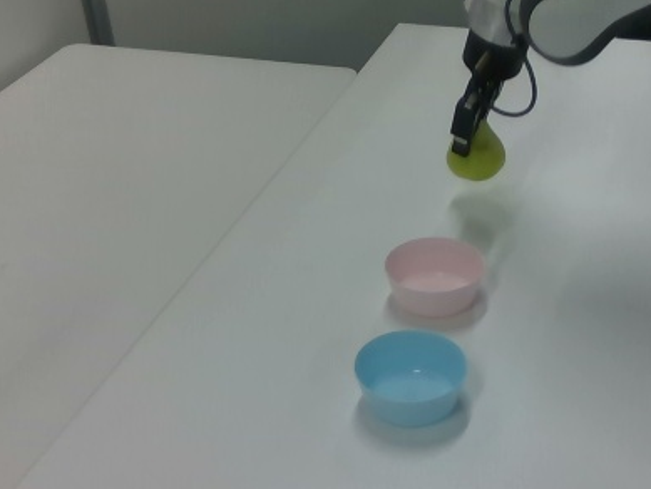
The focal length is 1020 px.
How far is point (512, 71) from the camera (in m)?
1.219
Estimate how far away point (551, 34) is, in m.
1.035
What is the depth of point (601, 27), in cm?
101.7
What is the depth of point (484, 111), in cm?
126.5
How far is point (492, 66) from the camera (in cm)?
120.8
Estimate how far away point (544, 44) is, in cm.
104.9
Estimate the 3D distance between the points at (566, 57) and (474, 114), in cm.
19.0
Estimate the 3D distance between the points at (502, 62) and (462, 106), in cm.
6.9
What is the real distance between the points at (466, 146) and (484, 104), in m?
0.066
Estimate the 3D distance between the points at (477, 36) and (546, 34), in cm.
17.7
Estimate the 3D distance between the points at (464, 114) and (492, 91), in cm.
5.2
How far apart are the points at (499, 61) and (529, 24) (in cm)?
15.3
